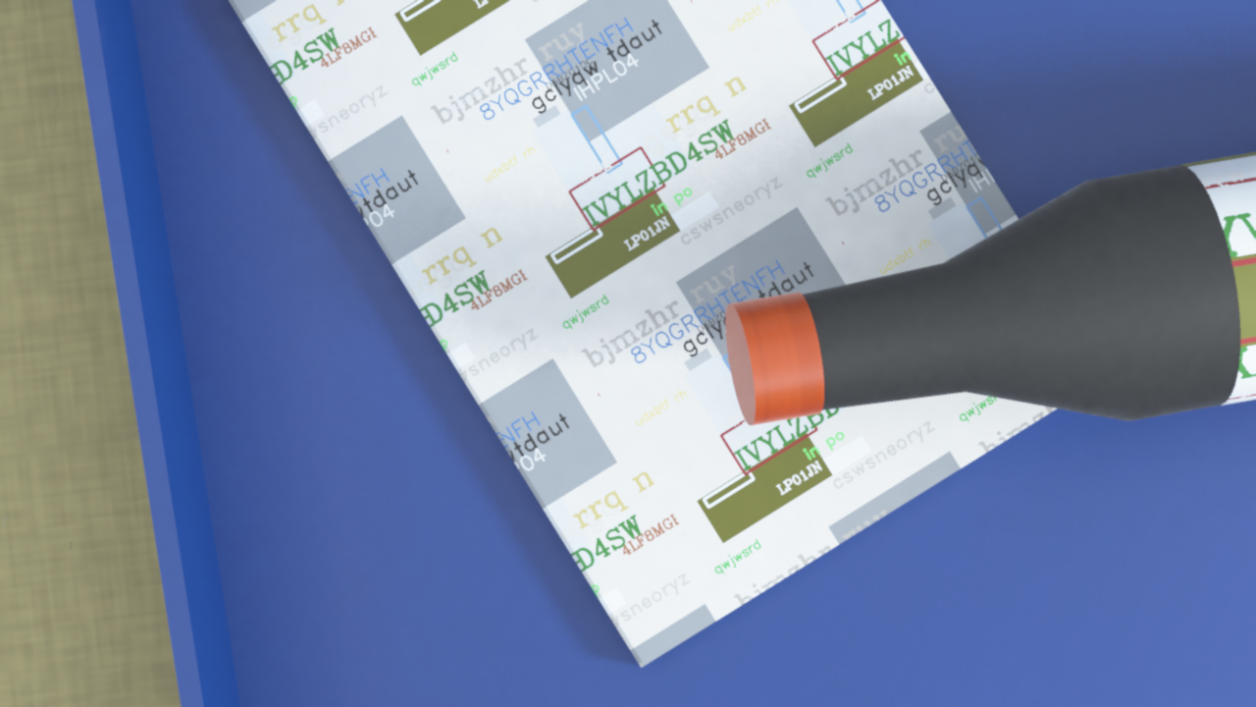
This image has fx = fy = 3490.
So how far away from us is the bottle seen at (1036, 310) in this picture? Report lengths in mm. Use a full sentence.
The camera depth at the bottle seen at (1036, 310) is 831 mm.
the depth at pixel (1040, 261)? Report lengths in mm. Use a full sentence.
The distance between the lens and pixel (1040, 261) is 834 mm.
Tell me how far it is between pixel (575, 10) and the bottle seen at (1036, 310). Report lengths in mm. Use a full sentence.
The Euclidean distance from pixel (575, 10) to the bottle seen at (1036, 310) measures 151 mm.
